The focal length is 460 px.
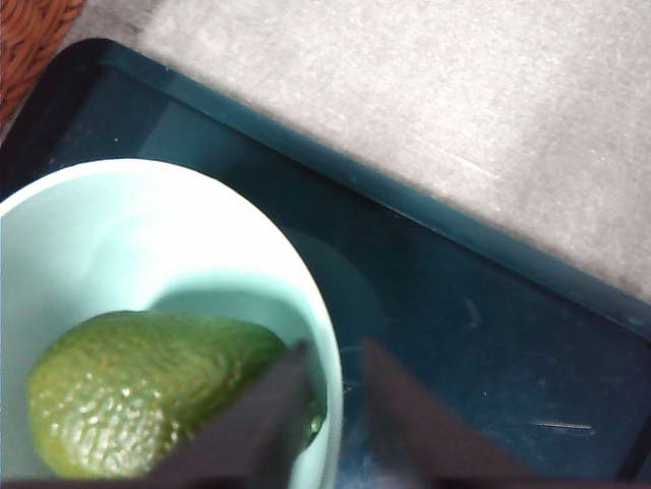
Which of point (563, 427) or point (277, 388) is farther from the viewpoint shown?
point (563, 427)

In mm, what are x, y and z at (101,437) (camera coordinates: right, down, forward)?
(-56, 47, 112)

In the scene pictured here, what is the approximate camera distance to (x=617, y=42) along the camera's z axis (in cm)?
15.6

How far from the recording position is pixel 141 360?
0.393 feet

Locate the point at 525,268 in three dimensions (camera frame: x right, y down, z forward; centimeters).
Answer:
(6.2, 0.8, 14.9)

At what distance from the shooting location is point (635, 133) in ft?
0.497

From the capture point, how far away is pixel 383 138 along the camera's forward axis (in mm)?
167

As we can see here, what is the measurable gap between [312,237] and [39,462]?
11.0cm

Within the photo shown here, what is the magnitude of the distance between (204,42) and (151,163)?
9.1 cm

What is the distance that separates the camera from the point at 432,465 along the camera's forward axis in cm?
6.8

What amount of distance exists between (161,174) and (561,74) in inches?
5.32

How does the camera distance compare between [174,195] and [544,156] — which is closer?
[174,195]

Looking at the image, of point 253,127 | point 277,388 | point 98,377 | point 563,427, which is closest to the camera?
point 277,388

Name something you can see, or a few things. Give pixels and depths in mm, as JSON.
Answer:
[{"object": "avocado", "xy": [154, 391], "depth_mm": 114}]

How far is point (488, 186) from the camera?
15.8cm

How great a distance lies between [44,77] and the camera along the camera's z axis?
0.196 meters

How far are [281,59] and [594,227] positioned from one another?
0.420 feet

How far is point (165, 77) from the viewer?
185 mm
